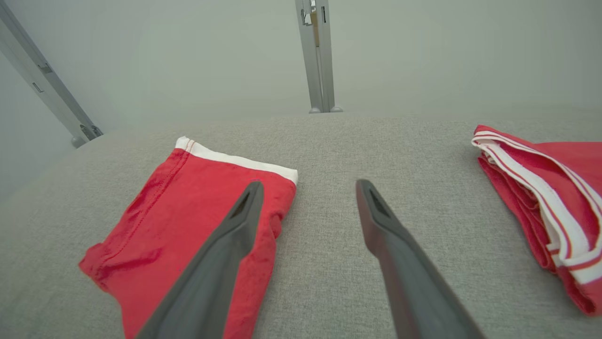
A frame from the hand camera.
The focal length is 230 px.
<question>How do point (151, 190) and point (477, 18) compare, which is closer to the camera? Use a full sentence.</question>
<answer>Comparing how far point (151, 190) and point (477, 18) are from the camera, the nearer is point (151, 190).</answer>
<question>How much larger is the depth of point (60, 68) than that of point (508, 127) (mm)? Use a full sentence.</question>
<answer>From the viewpoint, point (60, 68) is farther than point (508, 127) by approximately 514 mm.</answer>
<question>Which sits further from the lens, point (113, 266) or point (73, 112)? Use a full sentence.</question>
<answer>Of point (73, 112) and point (113, 266), the more distant from the viewpoint is point (73, 112).</answer>
<question>Measure the straight-line distance from point (113, 266) to point (73, 112). In mm, please. Use a full sentence.</question>
<answer>As the crow flies, point (113, 266) to point (73, 112) is 1092 mm.</answer>
<question>What depth does the camera see point (99, 327) at (mm)? Use a full sentence.</question>
<answer>Seen from the camera, point (99, 327) lies at a depth of 190 mm.</answer>
<question>How far apart, point to point, are point (477, 18) and point (151, 190) (mm)? Use a full sentence.</question>
<answer>As the crow flies, point (477, 18) to point (151, 190) is 722 mm.</answer>
<question>What is the distance between point (60, 68) and point (99, 327), measured point to point (mm)? Use a full sentence.</question>
<answer>A string stretched from point (60, 68) to point (99, 327) would measure 1092 mm.</answer>
